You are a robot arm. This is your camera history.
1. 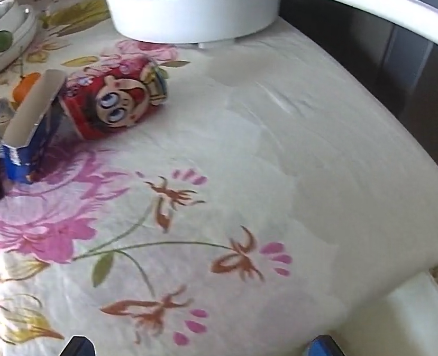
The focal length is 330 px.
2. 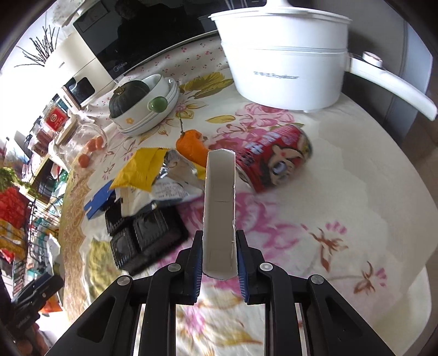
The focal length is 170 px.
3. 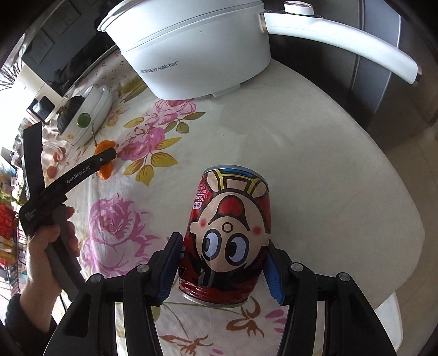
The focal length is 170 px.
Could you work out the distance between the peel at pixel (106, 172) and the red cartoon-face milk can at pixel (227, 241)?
~21.5 centimetres.

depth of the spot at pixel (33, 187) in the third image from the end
~25.0 centimetres.

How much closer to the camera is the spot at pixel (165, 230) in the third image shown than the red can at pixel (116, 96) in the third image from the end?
9.8 centimetres.

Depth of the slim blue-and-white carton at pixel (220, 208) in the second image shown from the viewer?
~10.8 centimetres.

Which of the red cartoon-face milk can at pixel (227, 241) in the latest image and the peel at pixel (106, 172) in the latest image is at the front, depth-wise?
The red cartoon-face milk can.

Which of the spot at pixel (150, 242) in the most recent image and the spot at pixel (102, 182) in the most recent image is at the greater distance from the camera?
The spot at pixel (102, 182) in the most recent image.

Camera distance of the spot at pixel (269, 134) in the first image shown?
~27.0 centimetres.

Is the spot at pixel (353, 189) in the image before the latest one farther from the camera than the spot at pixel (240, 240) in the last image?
Yes.

